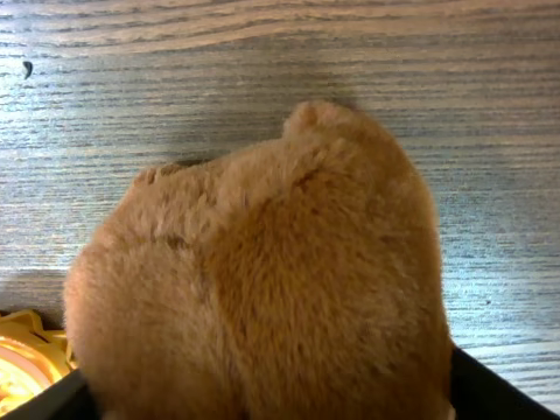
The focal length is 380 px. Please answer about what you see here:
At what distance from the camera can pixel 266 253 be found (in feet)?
0.23

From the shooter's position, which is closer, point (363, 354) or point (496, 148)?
point (363, 354)

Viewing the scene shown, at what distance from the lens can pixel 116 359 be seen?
68 millimetres

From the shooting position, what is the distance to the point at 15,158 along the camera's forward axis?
0.13 metres

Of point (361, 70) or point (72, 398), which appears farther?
point (361, 70)

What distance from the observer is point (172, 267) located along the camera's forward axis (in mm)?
70

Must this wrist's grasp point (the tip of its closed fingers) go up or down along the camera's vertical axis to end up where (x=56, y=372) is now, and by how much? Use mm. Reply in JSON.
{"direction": "down", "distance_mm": 25}

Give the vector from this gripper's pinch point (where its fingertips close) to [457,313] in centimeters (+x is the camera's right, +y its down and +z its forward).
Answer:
(6.8, 0.6, 5.2)

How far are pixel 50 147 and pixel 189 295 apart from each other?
9.2cm

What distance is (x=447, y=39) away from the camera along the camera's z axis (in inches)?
4.50

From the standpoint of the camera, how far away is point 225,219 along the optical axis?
7.2 cm

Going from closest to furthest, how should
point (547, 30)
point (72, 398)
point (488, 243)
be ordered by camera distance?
point (72, 398) < point (547, 30) < point (488, 243)

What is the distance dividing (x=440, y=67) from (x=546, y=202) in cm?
6.3

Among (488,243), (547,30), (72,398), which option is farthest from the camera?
(488,243)

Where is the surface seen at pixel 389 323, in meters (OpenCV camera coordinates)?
(0.019, 0.020, 0.065)

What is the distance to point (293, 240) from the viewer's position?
0.07 meters

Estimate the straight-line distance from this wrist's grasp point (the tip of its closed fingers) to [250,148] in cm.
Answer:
6.4

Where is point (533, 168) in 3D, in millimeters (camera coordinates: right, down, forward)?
(87, -14, 127)

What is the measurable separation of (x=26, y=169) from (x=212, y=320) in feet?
0.34

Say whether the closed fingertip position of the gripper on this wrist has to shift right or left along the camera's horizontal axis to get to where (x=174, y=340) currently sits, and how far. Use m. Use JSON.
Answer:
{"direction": "left", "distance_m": 0.020}

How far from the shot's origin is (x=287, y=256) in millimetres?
69

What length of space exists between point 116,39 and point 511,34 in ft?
0.40

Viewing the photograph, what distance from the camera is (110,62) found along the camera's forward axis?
0.12 m

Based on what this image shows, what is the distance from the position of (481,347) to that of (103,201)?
6.17 inches

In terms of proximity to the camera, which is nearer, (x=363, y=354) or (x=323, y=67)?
(x=363, y=354)

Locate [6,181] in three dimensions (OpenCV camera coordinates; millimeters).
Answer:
(-94, -10, 131)
